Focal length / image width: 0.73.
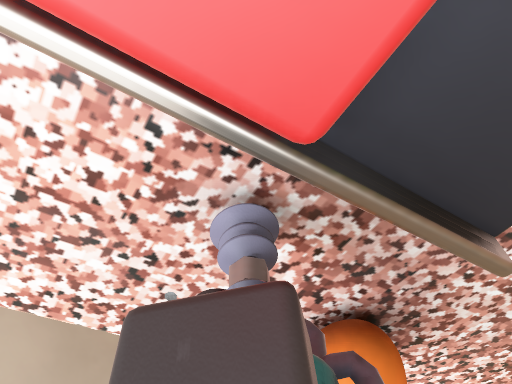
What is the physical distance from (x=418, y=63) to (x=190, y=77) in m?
0.068

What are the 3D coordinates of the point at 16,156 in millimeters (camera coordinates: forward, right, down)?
(127, -80, -12)

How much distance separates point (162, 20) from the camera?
66 mm

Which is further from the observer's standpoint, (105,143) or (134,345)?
(105,143)

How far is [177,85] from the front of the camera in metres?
0.093

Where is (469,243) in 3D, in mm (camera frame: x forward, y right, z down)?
(134, 76, 18)

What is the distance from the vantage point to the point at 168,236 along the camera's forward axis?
0.511 ft

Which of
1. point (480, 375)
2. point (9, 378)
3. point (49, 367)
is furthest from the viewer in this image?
point (49, 367)

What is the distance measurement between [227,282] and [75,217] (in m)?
0.072

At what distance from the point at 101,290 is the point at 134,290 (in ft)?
0.049

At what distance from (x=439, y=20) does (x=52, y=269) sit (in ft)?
0.559

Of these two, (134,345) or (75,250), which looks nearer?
(134,345)

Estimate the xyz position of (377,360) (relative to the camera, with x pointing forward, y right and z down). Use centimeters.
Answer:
(17.1, 5.5, 7.6)

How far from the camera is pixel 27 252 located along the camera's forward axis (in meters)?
0.157

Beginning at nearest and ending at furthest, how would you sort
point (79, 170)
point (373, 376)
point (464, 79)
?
point (373, 376) → point (464, 79) → point (79, 170)

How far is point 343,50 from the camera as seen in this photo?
72 millimetres

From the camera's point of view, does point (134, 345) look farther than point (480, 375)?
No

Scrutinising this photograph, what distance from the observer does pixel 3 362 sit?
1176 mm

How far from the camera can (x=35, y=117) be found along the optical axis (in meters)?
0.119

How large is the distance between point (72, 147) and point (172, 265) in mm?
67

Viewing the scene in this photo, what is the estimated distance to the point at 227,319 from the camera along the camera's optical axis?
6.2 cm

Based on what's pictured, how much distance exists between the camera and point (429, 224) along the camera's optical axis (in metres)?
0.126

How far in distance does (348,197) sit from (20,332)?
4.844 feet
